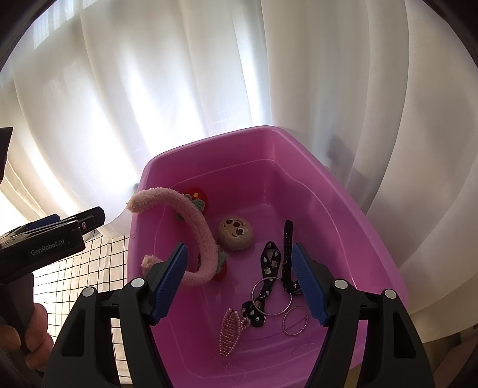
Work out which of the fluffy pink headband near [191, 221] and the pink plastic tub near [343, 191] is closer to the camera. The pink plastic tub is closer to the camera.
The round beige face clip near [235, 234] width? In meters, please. Roughly 0.067 m.
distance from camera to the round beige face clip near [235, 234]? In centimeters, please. 34.3 cm, roughly.
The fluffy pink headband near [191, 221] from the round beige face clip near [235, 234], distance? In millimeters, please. About 90 mm, straight-line.
